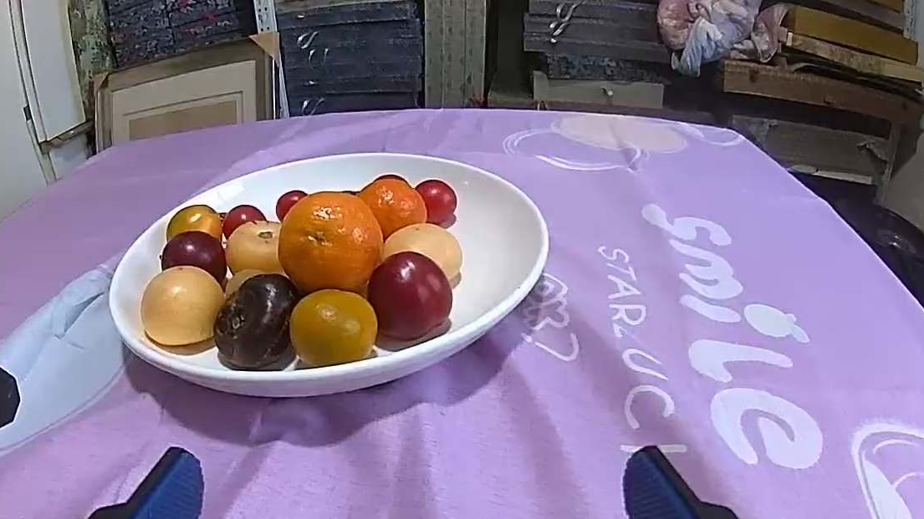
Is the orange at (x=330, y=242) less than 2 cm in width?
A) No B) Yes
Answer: A
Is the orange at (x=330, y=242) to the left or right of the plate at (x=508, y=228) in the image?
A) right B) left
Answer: B
